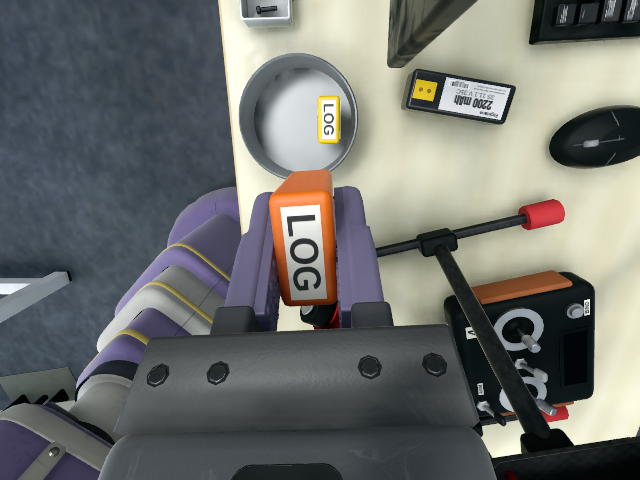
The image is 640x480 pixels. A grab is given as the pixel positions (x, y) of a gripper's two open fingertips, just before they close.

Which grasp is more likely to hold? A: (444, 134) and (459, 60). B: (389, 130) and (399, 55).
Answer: A

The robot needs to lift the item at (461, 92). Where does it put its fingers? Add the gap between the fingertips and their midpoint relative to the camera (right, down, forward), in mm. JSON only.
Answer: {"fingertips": [[444, 129], [461, 67]], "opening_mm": 59, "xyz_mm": [136, -144, 321]}

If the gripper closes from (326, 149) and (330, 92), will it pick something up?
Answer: Yes

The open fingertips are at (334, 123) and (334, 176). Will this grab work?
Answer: No

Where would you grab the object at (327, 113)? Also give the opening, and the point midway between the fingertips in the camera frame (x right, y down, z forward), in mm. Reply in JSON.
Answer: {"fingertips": [[307, 121], [349, 121]], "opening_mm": 42, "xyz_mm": [8, -116, 306]}

